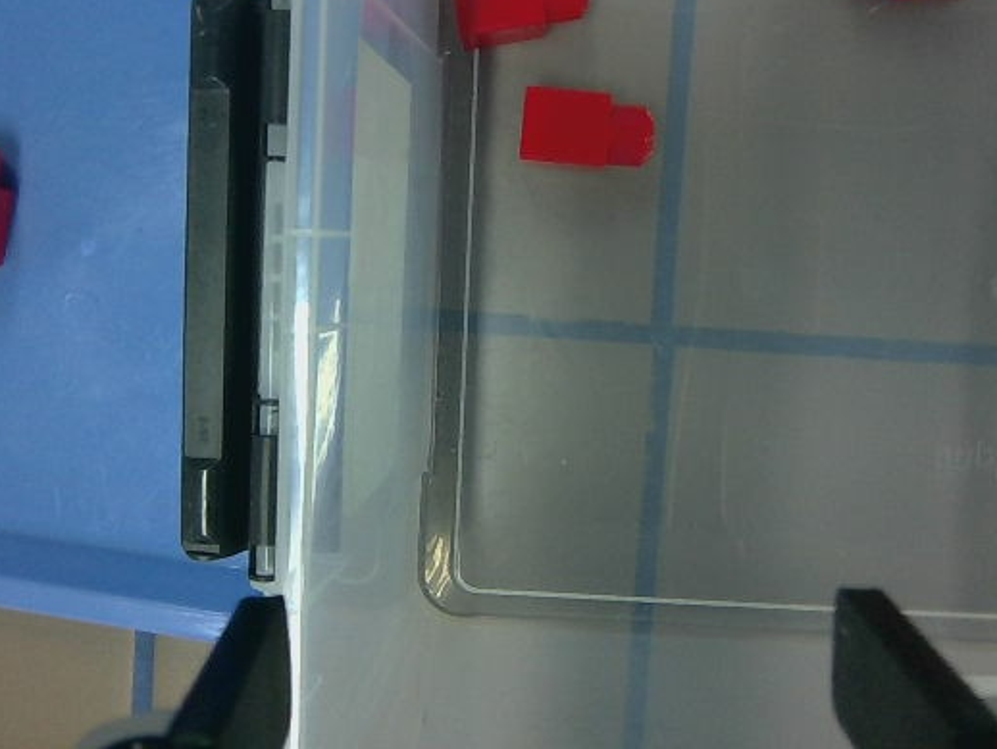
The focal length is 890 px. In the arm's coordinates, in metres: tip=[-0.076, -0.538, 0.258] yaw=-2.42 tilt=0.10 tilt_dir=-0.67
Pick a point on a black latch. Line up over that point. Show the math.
Black latch: pixel (222, 266)
Going straight down, the gripper lands at: (529, 408)
Gap right in the picture ≈ -0.092 m
Gap up in the picture ≈ 0.065 m
Picture right, in the arm's axes = (cos(yaw), sin(yaw)) = (cos(-2.42), sin(-2.42)) = (-0.751, -0.661)
Picture up, in the arm's axes = (-sin(yaw), cos(yaw)) = (0.661, -0.751)
Move = gap right * picture right + gap up * picture up = -0.092 * (-0.751, -0.661) + 0.065 * (0.661, -0.751) = (0.112, 0.012) m
New position = tip + move = (-0.076, -0.538) + (0.112, 0.012) = (0.036, -0.526) m
Length of the move = sqrt(0.112^2 + 0.012^2) = 0.113 m
Lined up before the move (within 0.02 m)? 0.113 >= 0.02, so no
